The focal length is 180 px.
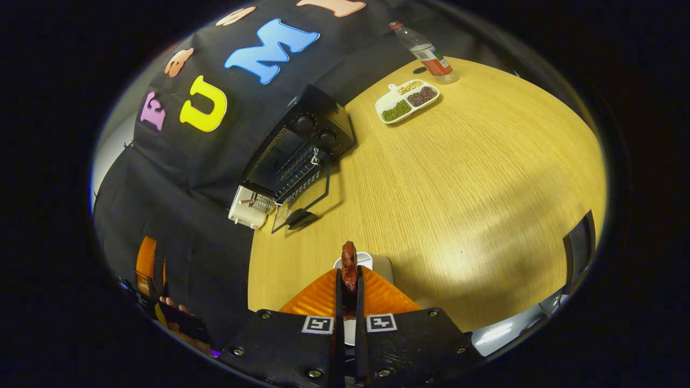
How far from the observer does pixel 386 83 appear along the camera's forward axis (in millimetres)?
457

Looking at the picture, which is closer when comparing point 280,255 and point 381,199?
point 381,199

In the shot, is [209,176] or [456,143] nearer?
[456,143]

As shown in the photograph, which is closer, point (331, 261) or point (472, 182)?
point (472, 182)

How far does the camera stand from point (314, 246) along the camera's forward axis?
1.181 ft

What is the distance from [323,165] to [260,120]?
487 millimetres

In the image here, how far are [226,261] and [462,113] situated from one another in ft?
4.583

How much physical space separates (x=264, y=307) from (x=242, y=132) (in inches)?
32.34

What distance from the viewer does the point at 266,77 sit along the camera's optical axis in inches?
18.50

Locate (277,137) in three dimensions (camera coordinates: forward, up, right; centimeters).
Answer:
(35.5, 15.6, -16.0)

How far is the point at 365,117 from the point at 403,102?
151 mm

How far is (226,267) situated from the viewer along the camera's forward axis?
870mm

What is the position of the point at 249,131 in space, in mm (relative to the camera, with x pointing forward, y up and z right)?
(657, 345, -453)

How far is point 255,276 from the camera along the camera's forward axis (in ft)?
1.858

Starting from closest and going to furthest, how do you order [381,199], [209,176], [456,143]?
[456,143]
[381,199]
[209,176]

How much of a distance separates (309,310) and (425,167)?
249 millimetres

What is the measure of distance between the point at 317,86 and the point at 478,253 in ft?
2.324

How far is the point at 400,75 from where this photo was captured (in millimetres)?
421

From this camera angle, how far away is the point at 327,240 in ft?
1.109

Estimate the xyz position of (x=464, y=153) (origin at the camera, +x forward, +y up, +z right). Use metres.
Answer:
(0.198, 0.070, 0.164)

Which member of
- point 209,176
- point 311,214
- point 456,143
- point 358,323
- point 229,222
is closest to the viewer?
point 358,323

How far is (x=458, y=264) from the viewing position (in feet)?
0.488

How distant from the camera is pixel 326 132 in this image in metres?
0.353
